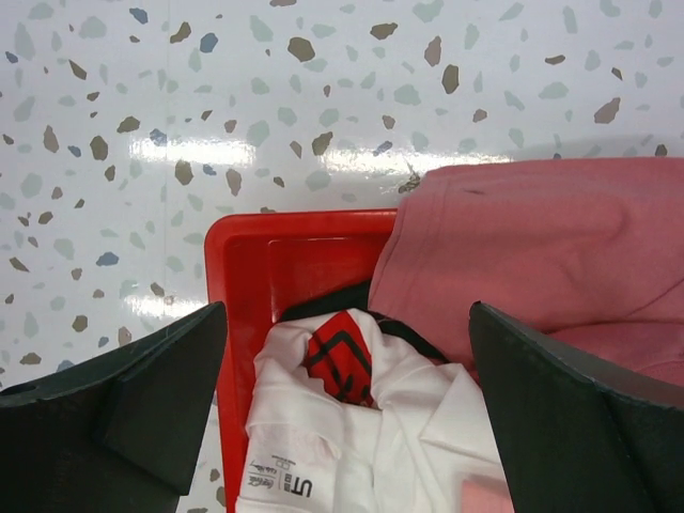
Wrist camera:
How far into the scene is point (42,129), counting from the camera? Tell me briefly. -> Point (42,129) sits about 33.0 cm away.
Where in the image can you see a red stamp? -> I'd need a view that shows the red stamp, and this one doesn't.
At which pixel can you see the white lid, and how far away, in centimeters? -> I don't see a white lid.
Between the white t-shirt at (369,449) and point (482,31), how far is it? Tell me briefly. -> 30.6 cm or so.
